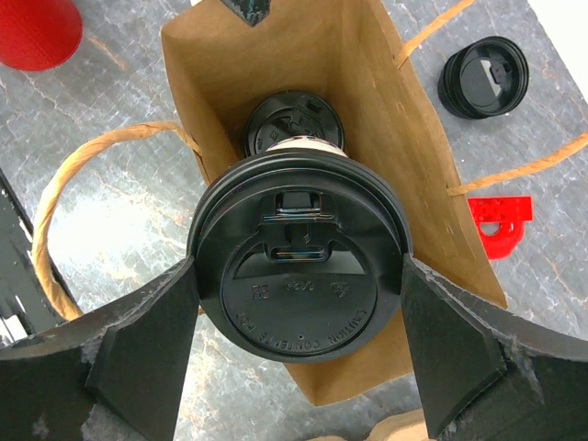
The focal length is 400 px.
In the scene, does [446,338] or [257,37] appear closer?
[446,338]

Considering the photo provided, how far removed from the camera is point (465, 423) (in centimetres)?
8.8

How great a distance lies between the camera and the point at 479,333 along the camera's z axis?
0.080m

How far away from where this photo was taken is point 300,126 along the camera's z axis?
339mm

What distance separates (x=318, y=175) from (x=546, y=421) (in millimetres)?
93

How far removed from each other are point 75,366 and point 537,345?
8.0 centimetres

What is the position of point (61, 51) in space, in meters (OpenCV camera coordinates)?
(-0.254, -0.184, 0.437)

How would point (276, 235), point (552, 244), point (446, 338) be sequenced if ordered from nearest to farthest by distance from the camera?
1. point (446, 338)
2. point (276, 235)
3. point (552, 244)

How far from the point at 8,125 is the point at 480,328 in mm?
516

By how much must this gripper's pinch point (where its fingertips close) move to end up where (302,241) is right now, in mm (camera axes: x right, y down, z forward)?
(0, -10, -11)

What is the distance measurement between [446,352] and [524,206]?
471 mm

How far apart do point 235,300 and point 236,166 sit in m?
0.049

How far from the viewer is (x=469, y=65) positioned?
1.550 feet

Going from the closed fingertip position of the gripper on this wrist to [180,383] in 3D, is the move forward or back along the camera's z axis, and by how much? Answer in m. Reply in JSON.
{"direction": "back", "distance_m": 0.029}

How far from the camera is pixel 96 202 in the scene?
442mm

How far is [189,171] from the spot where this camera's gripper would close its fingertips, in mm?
342

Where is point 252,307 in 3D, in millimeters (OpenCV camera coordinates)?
(-15, 32, 147)

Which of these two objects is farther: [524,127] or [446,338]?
[524,127]

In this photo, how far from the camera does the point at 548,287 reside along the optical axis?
1.670 feet

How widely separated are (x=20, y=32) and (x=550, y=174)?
0.638m

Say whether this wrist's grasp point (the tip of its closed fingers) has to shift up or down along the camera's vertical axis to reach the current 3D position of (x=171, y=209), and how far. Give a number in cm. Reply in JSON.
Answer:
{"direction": "up", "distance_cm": 2.9}

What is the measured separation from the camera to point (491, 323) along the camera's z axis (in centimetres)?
8.4

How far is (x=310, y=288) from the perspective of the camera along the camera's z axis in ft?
0.472

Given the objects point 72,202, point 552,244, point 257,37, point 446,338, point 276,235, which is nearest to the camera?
point 446,338

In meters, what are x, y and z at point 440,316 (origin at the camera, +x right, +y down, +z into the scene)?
(0.039, 0.025, 0.103)

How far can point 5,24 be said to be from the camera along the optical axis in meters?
0.365

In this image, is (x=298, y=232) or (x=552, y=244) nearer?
(x=298, y=232)
